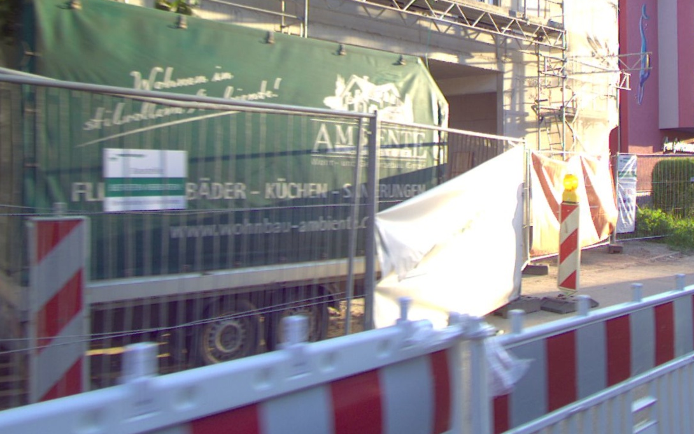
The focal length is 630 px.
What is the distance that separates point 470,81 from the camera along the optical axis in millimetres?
16232

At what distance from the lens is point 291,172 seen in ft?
16.2

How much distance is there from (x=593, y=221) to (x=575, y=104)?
5906 mm

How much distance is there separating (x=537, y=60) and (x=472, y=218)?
39.1 ft

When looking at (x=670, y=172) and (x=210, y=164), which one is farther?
(x=670, y=172)

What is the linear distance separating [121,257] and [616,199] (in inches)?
430

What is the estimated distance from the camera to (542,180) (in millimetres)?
10657

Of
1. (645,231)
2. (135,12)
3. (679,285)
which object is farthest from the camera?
(645,231)

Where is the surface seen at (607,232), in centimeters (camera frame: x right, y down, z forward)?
(524, 31, 1258)

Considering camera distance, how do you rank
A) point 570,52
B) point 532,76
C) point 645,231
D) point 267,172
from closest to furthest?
point 267,172 → point 645,231 → point 570,52 → point 532,76

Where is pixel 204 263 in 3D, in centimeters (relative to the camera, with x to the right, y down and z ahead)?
(-105, 32, 471)

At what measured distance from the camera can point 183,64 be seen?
443 cm

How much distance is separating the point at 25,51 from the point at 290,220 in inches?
86.3

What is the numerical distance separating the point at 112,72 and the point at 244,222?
4.43 ft

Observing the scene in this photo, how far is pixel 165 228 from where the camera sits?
14.2 feet

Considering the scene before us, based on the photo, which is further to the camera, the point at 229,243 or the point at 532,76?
the point at 532,76

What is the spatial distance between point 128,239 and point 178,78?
113 cm

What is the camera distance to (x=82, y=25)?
4032 millimetres

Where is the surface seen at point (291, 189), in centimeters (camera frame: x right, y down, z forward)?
(-38, -18, 433)

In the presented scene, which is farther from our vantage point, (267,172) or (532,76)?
(532,76)

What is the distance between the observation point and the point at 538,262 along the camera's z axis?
1151cm

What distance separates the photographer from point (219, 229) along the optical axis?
4.73m

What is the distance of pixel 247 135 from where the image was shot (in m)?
4.25
